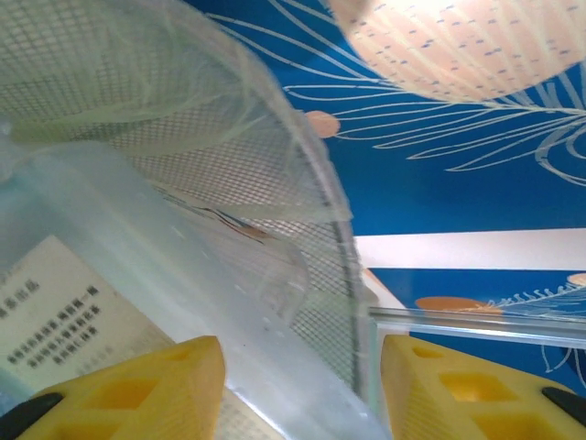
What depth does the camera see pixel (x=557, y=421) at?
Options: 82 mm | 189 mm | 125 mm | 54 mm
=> 54 mm
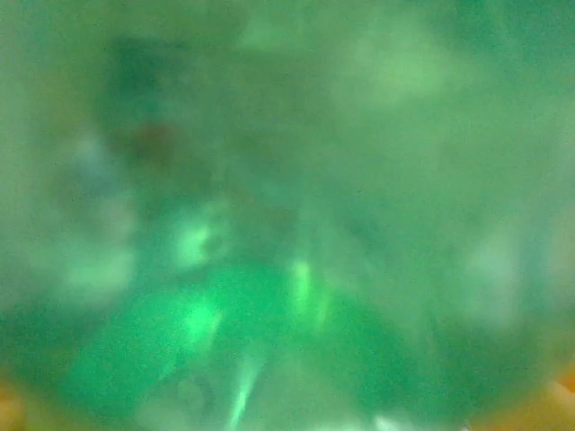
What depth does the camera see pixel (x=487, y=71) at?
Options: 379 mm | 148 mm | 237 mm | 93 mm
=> 148 mm
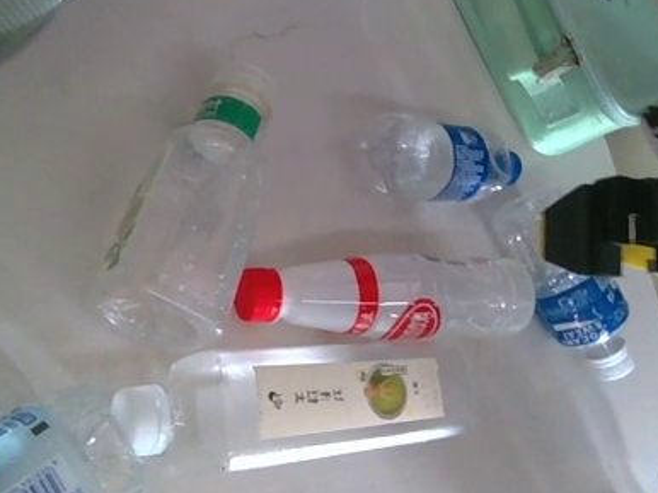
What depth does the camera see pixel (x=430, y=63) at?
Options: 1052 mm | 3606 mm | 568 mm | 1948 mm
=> 568 mm
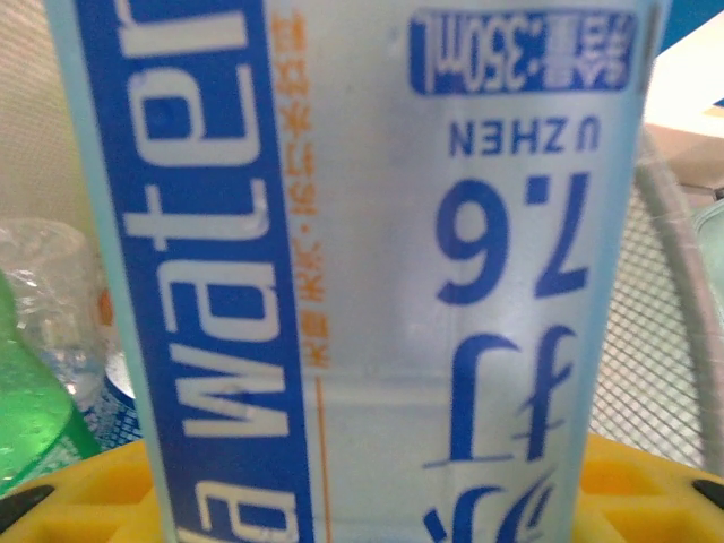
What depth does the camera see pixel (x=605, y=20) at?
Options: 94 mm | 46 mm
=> 46 mm
